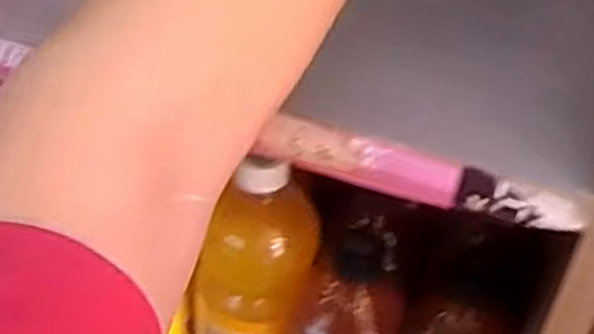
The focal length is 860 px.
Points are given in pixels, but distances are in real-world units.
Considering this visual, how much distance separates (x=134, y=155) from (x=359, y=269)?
24.1 centimetres

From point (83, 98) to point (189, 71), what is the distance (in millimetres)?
34

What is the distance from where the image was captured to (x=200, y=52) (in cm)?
26.9

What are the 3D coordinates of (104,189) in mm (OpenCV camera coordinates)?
(-58, 7, 258)

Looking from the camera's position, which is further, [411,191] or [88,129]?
[411,191]

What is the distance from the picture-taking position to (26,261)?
0.226 m

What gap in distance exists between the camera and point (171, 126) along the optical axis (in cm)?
26.7

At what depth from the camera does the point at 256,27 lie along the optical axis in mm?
280

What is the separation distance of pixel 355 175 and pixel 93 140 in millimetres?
135

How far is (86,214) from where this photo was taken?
25.7 centimetres

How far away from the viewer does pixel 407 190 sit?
0.357 meters

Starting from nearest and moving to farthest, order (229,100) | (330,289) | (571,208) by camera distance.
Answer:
(229,100) < (571,208) < (330,289)

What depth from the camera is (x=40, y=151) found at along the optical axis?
0.823 feet

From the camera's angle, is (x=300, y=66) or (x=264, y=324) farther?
(x=264, y=324)

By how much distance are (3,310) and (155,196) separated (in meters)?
0.061

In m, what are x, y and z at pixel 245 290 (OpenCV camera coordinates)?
(-0.032, 0.077, 0.536)

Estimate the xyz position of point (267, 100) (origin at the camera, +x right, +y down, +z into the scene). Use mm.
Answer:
(-10, -22, 295)

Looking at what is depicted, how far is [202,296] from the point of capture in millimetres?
568

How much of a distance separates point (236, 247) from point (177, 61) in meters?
0.269

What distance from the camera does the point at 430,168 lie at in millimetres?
347

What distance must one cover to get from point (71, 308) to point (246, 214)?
0.920 ft

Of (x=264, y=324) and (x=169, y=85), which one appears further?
(x=264, y=324)

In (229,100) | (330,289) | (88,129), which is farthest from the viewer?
(330,289)
